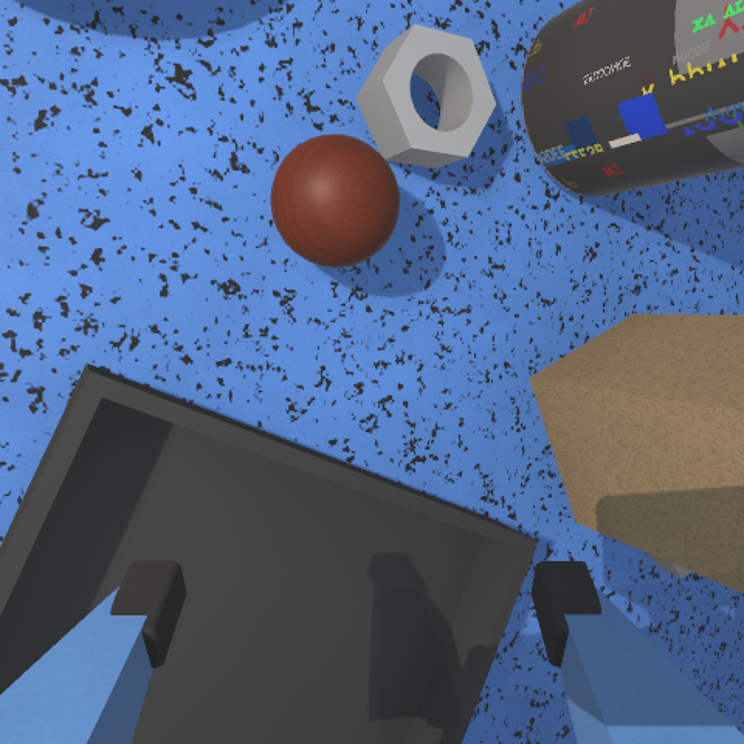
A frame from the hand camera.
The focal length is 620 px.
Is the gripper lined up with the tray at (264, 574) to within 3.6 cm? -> no
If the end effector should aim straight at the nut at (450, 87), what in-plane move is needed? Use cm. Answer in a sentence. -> Depth aside, aligning with the nut at (450, 87) needs a move of 2.9 cm to the right and 7.0 cm up.
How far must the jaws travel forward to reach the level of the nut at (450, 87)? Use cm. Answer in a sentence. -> Measured along the approach axis, the fingertips are short of the nut at (450, 87) by 15.8 cm.
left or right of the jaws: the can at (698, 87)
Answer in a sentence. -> To grasp the can at (698, 87), the jaws have to slide right.
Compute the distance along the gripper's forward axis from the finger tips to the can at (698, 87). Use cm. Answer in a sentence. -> Ignoring sideways offset, the can at (698, 87) is ahead of the fingertips along the gripper's axis by 11.5 cm.
